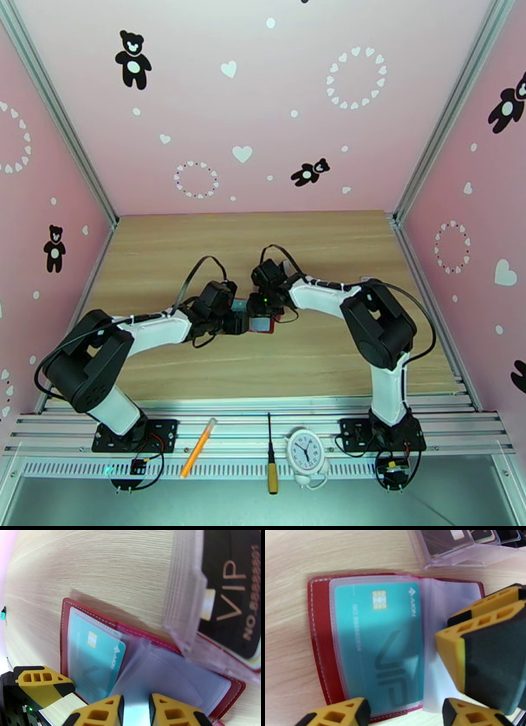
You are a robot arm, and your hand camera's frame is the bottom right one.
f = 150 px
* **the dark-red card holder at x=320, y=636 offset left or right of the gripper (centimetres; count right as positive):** -5
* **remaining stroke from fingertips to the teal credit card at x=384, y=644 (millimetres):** 21
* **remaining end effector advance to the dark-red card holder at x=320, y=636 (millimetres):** 13
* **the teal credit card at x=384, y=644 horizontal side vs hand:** left
